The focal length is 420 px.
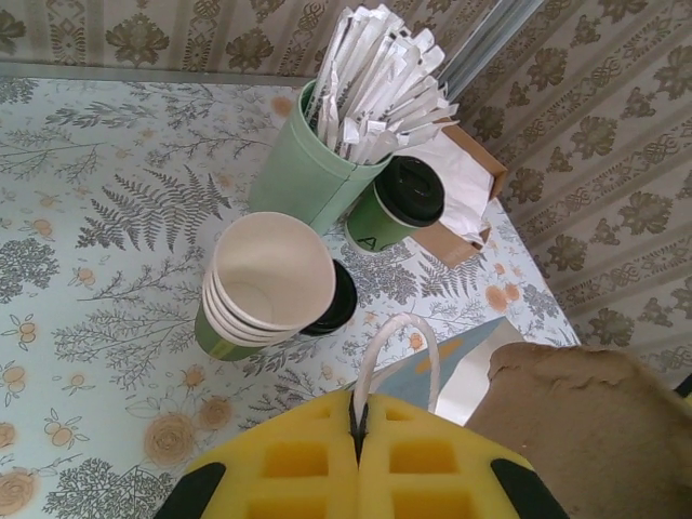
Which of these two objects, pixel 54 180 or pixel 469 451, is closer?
pixel 469 451

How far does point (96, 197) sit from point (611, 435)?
0.451 m

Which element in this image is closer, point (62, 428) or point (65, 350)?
point (62, 428)

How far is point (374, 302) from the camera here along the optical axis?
0.515 m

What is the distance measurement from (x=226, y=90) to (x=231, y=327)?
15.12 inches

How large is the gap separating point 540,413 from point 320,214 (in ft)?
1.086

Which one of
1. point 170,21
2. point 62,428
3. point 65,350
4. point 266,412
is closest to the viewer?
point 62,428

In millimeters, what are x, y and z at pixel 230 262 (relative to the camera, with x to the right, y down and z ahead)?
(-94, 2, 333)

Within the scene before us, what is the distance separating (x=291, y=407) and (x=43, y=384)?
8.18 inches

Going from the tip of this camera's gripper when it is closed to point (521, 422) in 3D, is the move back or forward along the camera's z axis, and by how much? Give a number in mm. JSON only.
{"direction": "forward", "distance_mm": 52}

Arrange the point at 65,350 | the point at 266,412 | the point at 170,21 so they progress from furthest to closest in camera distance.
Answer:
1. the point at 170,21
2. the point at 266,412
3. the point at 65,350

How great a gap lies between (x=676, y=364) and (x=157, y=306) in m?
0.724

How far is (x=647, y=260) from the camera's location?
63.3 centimetres

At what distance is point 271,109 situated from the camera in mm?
576

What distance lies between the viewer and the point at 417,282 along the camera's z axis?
1.849ft

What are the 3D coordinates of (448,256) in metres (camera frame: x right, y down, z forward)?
(0.138, -0.005, 0.590)

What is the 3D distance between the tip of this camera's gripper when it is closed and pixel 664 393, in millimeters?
93

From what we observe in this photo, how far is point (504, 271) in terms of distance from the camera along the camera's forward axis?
2.162 ft

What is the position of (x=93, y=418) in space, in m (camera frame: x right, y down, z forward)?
(-0.205, 0.127, 0.334)

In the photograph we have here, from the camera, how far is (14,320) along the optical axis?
1.109ft

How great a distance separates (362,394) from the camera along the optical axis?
0.276 feet

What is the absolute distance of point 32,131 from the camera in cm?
41.1

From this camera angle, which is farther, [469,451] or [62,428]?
[62,428]

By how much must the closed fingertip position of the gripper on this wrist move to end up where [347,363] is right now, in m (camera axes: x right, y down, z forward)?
(-0.004, 0.079, 0.369)

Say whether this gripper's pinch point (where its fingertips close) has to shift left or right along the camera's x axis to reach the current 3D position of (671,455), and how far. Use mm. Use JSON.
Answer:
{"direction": "right", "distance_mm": 87}

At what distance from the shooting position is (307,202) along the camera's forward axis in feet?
1.403

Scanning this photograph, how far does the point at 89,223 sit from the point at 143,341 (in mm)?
127
